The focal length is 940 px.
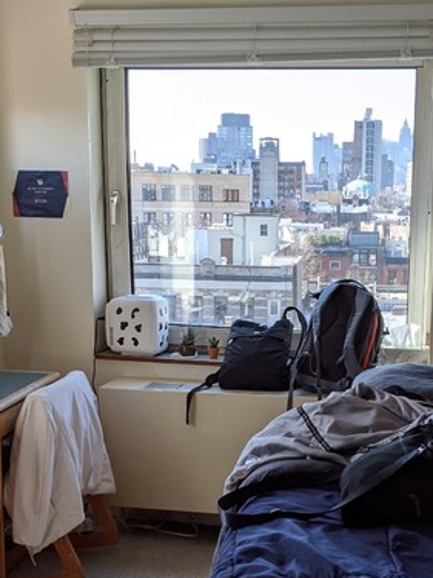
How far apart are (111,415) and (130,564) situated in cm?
62

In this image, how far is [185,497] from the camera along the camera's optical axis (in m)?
3.81

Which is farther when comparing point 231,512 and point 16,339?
point 16,339

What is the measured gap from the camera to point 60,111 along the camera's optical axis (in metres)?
3.98

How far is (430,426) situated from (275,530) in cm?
44

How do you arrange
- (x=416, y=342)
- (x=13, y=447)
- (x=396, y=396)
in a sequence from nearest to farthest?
(x=396, y=396) → (x=13, y=447) → (x=416, y=342)

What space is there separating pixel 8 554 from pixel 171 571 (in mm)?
612

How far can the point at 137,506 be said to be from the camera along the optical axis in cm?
387

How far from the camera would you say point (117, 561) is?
362cm

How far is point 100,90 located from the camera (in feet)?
13.4

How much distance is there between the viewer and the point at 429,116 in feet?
12.4

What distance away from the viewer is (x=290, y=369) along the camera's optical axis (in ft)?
12.3

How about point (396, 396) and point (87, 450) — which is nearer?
point (396, 396)

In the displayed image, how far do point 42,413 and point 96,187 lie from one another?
121cm

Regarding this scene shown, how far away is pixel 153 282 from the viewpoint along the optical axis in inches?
164

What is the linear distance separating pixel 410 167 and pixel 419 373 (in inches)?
60.6

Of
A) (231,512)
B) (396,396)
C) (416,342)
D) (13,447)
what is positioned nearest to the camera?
(231,512)

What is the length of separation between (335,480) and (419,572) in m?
0.51

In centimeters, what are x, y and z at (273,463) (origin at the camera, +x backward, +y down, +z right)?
(-204, 38, 12)

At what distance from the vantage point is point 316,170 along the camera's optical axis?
12.9ft

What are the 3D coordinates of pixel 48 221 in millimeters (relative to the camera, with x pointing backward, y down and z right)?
(-4029, -276, -695)

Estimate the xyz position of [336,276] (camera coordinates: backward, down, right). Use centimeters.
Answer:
(-396, -5, 51)

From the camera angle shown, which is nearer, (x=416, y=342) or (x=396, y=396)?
(x=396, y=396)
